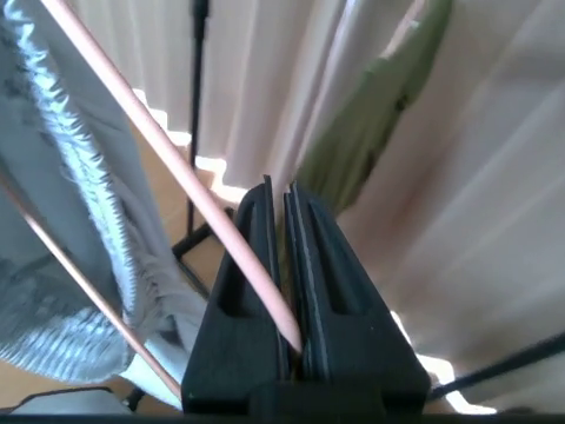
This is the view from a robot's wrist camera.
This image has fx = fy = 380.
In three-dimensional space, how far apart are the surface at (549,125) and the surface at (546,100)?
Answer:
1.6 in or so.
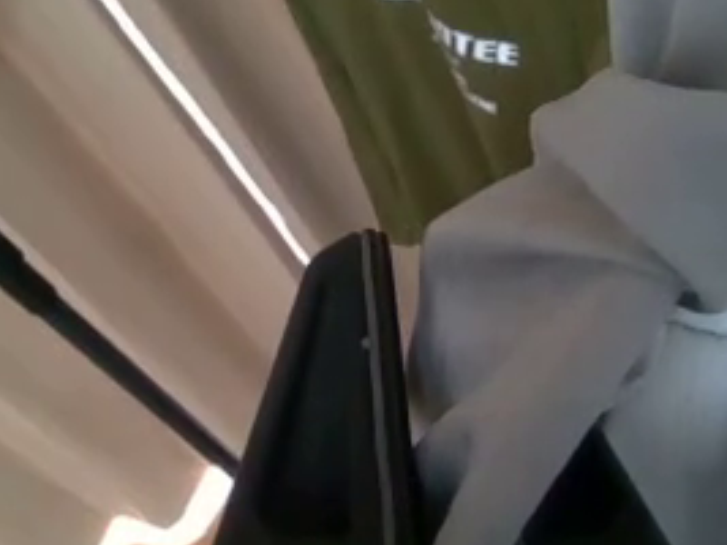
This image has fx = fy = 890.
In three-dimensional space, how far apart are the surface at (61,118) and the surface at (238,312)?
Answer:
13.3 in or so.
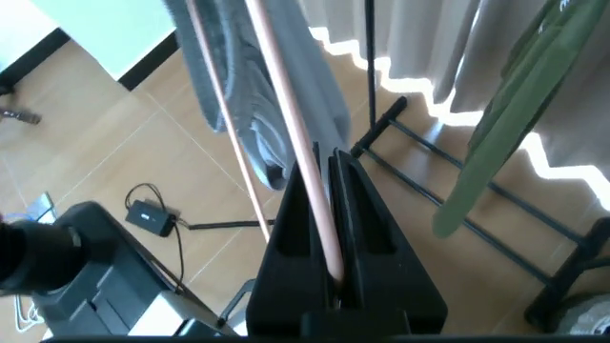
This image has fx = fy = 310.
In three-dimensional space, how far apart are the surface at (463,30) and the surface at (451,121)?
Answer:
13.6 in or so.
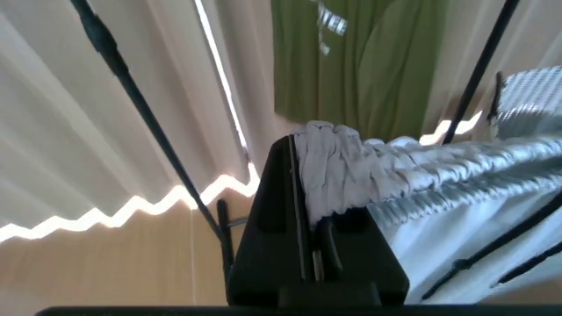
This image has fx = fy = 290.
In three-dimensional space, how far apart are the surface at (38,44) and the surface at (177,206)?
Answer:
27.6 in or so.
